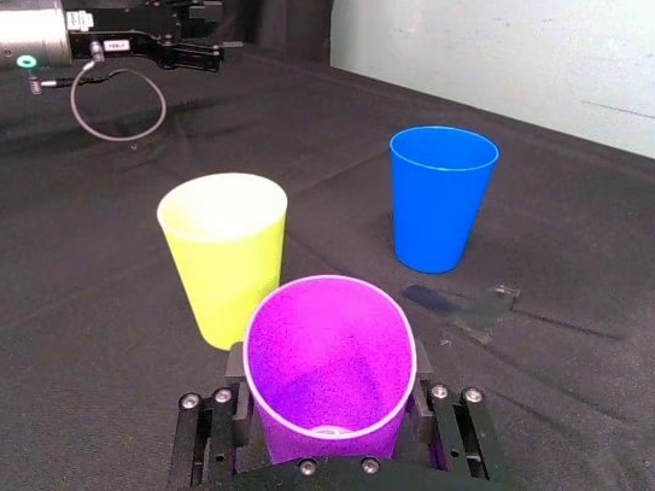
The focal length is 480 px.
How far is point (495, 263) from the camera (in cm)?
32.0
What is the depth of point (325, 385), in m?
0.193
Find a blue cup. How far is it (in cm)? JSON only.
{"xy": [421, 152], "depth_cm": 32.1}
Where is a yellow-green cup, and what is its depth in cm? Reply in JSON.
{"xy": [221, 220], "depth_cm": 26.5}
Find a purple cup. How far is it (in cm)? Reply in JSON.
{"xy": [331, 363], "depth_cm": 18.8}
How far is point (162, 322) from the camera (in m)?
0.280
